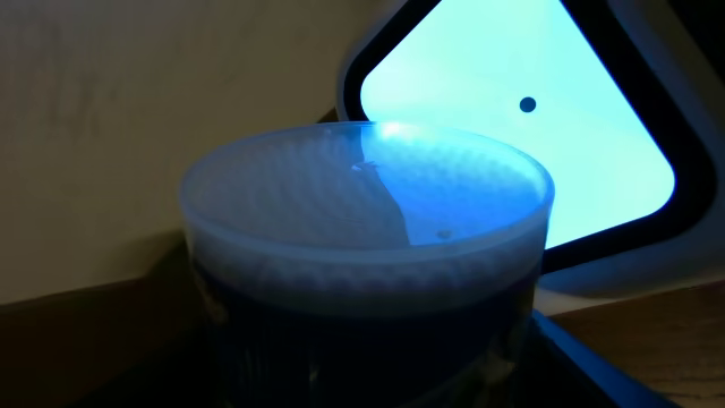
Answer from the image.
### Which sits further from the lens, the point at (x=672, y=350) or the point at (x=219, y=126)? Use a full sentence.
Measured from the camera, the farther of the point at (x=219, y=126) and the point at (x=672, y=350) is the point at (x=219, y=126).

### What's nearer the camera in this picture, the point at (x=559, y=73) or the point at (x=417, y=69)? Use a full sentence.
Comparing the point at (x=559, y=73) with the point at (x=417, y=69), the nearer to the camera is the point at (x=559, y=73).

### Would you say the point at (x=685, y=105) or the point at (x=542, y=104) is farther from the camera? Use a full sentence.
Given the point at (x=685, y=105) and the point at (x=542, y=104), the farther one from the lens is the point at (x=542, y=104).

### Depth of the point at (x=468, y=52) from the viewer? Use a full sentence.
The picture puts the point at (x=468, y=52) at a depth of 4.0 inches.

### How far is the point at (x=417, y=69) to the point at (x=219, y=126)? Use a full sentence.
Going straight from the point at (x=417, y=69) to the point at (x=219, y=126) covers 7.3 inches.

### Please estimate how far the point at (x=559, y=73) lies from the point at (x=468, y=52). Use a full sentence.
The real-world distance between the point at (x=559, y=73) and the point at (x=468, y=52) is approximately 1.0 inches.

